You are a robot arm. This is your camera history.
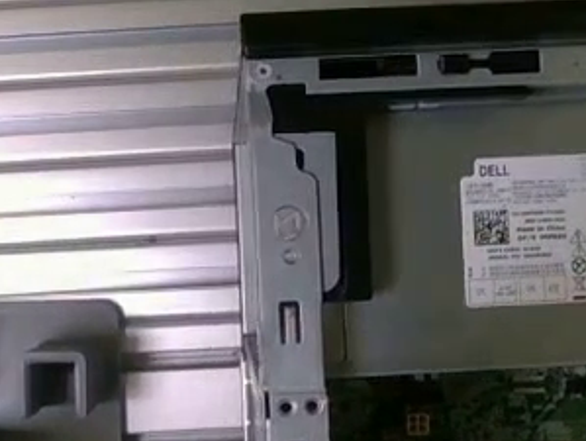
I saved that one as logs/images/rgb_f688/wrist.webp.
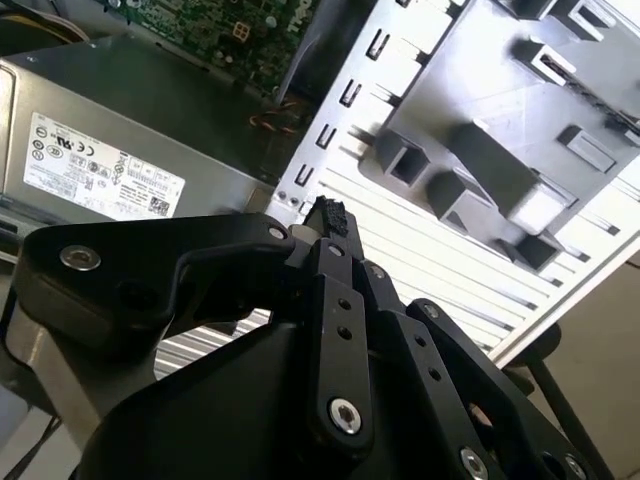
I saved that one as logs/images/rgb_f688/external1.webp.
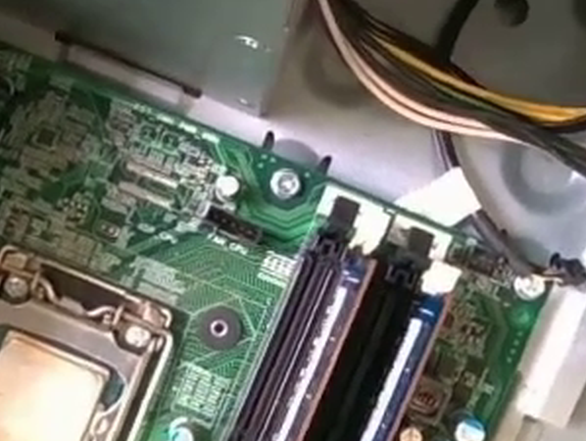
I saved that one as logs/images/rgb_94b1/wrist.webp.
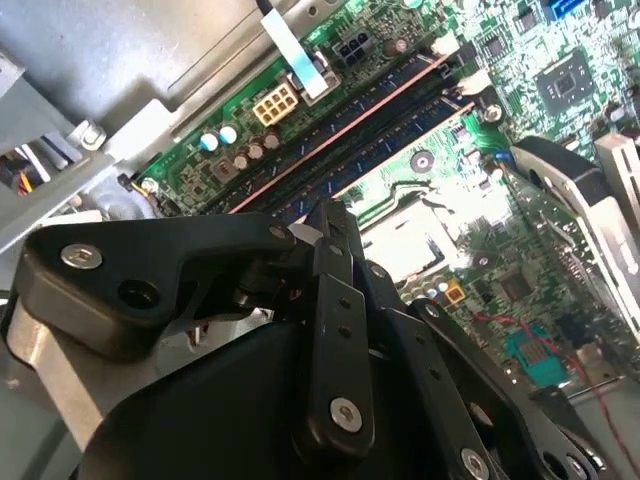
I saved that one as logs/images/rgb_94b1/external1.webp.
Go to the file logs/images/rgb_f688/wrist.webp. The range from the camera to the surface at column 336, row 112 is twenty-two centimetres.
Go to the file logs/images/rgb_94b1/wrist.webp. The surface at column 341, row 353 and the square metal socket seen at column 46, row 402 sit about eight centimetres from each other.
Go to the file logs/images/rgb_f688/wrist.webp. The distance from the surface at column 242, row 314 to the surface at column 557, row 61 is twenty centimetres.
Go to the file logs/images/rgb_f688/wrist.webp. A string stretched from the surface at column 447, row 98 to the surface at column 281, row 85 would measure five centimetres.
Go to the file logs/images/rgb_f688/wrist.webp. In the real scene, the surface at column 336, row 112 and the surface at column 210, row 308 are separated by eighteen centimetres, point to point.
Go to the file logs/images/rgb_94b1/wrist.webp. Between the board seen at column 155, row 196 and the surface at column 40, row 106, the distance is four centimetres.
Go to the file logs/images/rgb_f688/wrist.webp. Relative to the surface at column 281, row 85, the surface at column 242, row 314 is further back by sixteen centimetres.
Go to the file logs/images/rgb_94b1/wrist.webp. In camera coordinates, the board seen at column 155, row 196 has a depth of twenty-one centimetres.
